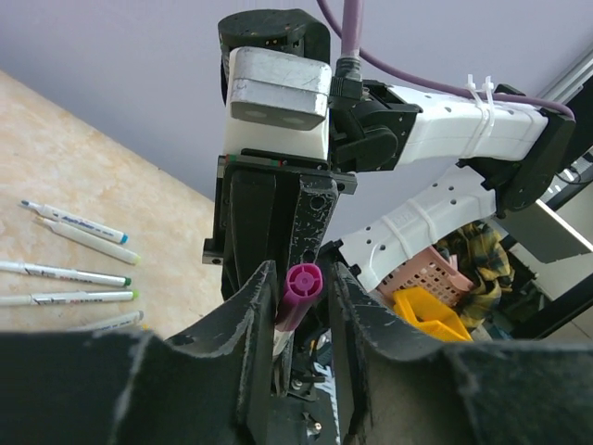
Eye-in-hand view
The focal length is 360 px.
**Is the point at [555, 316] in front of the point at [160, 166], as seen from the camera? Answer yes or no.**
no

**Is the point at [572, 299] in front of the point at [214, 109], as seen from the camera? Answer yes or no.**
no

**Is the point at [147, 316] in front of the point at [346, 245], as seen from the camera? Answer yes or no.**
yes

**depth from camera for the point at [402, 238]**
around 17.5in

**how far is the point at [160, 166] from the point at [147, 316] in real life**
around 14.5in

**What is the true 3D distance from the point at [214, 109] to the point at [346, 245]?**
around 14.1in

